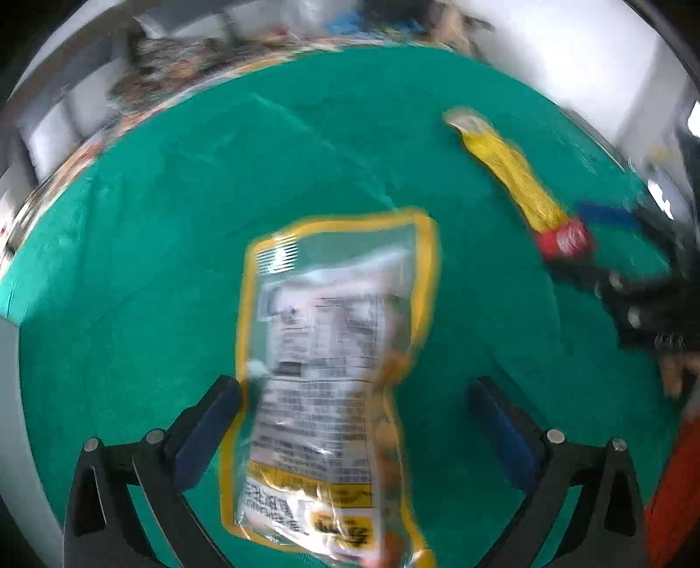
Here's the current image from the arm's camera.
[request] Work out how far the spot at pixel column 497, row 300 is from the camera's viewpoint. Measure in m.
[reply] About 0.127 meters.
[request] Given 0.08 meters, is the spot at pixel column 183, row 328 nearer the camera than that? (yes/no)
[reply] No.
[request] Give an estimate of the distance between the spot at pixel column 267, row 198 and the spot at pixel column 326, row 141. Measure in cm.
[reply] About 7.2 centimeters.
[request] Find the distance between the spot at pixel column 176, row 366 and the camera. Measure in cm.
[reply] About 11.3 centimeters.
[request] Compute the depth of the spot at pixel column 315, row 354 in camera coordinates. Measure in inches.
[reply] About 3.9 inches.
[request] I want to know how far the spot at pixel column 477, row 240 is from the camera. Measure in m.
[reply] About 0.143 meters.
